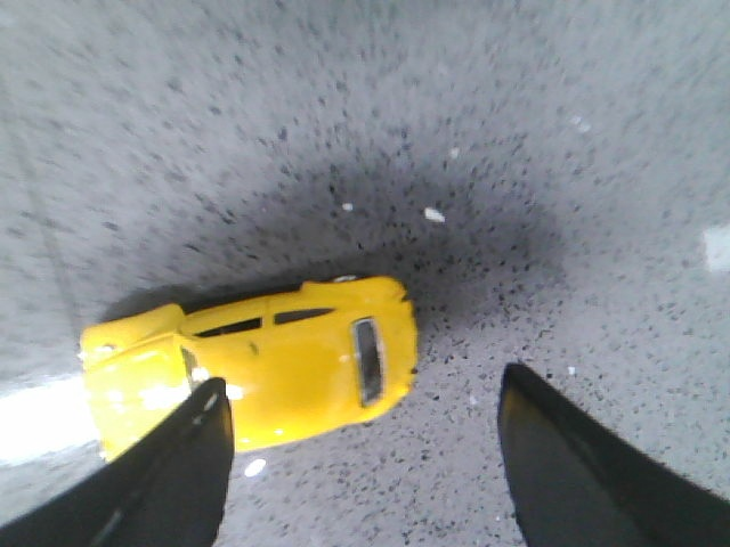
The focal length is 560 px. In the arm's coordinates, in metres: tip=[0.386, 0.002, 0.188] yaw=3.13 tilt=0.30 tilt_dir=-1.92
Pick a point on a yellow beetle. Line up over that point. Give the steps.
Yellow beetle: at (315, 359)
Spot straight below the gripper: (358, 360)
Offset right in the image ≈ -0.012 m
Offset up in the image ≈ 0.002 m
Image right, in the arm's axes = (cos(yaw), sin(yaw)) = (cos(3.13), sin(3.13)) = (-1.000, 0.012)
Image up, in the arm's axes = (-sin(yaw), cos(yaw)) = (-0.012, -1.000)
Move = offset right × image right + offset up × image up = -0.012 × (-1.000, 0.012) + 0.002 × (-0.012, -1.000) = (0.012, -0.002) m
New position = tip + move = (0.386, 0.002) + (0.012, -0.002) = (0.398, 0.000) m
Distance to move = √(0.012² + (-0.002)²) = 0.012 m
Lined up before the move (within 0.02 m)? 0.012 < 0.02, so yes
